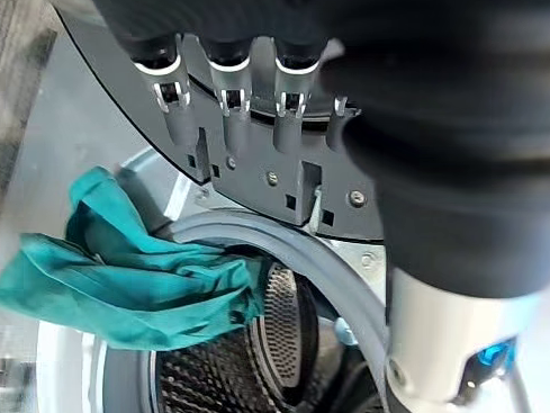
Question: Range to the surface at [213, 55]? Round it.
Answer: 5 inches from the camera.

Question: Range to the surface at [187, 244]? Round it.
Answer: 13 inches from the camera.

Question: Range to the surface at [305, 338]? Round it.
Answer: 28 inches from the camera.

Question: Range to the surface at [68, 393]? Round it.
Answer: 15 inches from the camera.

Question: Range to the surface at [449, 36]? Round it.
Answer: 2 inches from the camera.

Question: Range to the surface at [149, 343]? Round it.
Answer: 13 inches from the camera.

